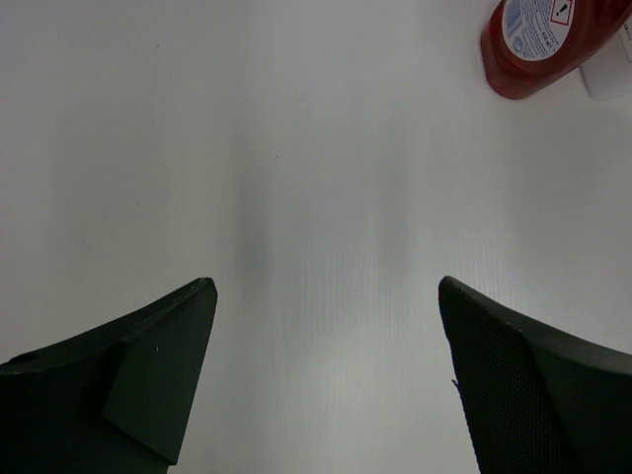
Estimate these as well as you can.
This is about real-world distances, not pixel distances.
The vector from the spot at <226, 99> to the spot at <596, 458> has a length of 36 cm.
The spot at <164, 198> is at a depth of 35 cm.
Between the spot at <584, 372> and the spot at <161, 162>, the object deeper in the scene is the spot at <161, 162>.
